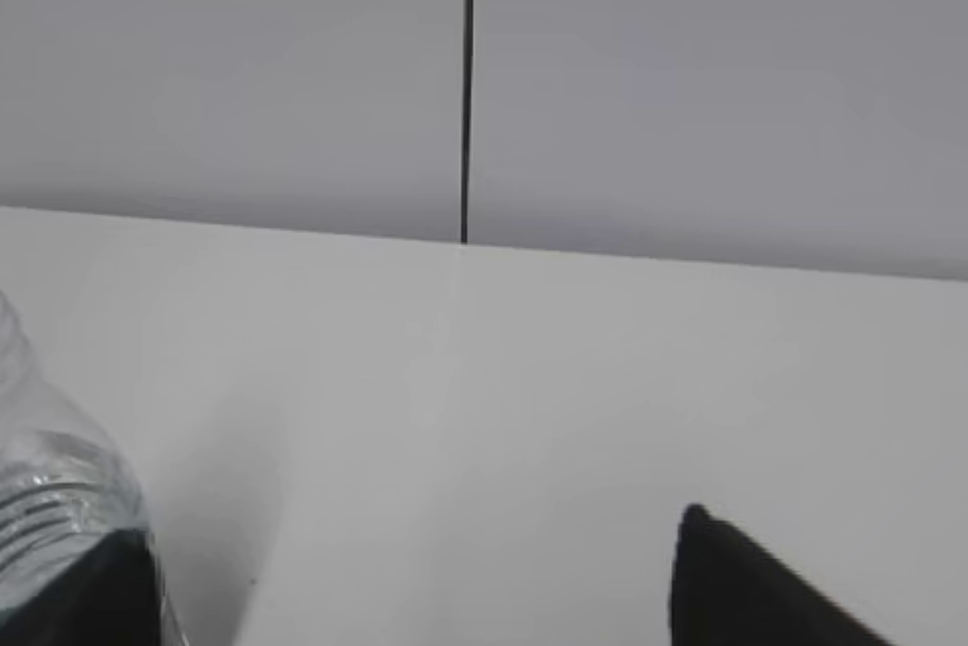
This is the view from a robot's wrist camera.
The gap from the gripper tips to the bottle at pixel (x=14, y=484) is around 15.6 cm.
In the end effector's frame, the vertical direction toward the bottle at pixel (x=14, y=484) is down.
